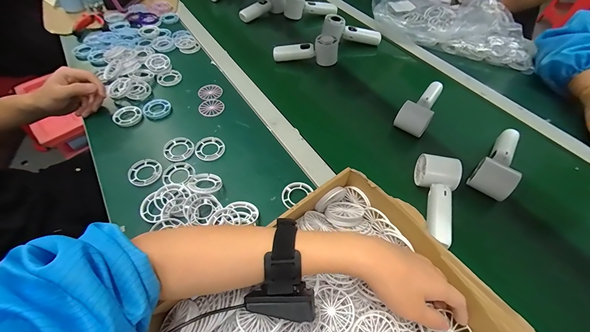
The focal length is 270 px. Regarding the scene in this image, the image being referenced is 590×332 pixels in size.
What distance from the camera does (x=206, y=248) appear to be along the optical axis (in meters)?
0.263

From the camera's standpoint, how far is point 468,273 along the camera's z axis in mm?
303

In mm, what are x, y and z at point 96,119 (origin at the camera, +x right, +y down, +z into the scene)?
(-386, -91, 532)

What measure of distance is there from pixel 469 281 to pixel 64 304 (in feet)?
1.224

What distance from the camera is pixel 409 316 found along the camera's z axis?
0.849ft

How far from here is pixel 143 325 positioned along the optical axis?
221mm

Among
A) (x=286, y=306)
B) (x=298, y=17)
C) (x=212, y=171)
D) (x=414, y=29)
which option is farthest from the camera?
(x=298, y=17)

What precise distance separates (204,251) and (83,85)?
0.436m

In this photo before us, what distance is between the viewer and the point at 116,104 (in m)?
0.564

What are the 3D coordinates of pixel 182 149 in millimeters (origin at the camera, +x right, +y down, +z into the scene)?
(-208, -31, 507)

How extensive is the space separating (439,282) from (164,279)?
264 millimetres

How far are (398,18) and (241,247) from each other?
0.817 m

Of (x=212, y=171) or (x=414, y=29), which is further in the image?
(x=414, y=29)

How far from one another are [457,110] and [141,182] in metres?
0.892

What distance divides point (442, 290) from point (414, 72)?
3.460 ft

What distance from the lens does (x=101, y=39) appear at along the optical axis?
0.675m

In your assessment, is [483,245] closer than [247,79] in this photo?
No

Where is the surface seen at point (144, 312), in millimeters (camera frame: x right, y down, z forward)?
(-116, 113, 212)

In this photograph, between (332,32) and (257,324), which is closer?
(257,324)

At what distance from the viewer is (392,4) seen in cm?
82.2

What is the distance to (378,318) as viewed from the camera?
1.000ft

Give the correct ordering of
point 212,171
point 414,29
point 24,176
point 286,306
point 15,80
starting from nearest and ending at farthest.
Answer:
1. point 286,306
2. point 212,171
3. point 24,176
4. point 414,29
5. point 15,80

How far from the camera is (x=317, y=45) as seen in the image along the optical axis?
657 millimetres
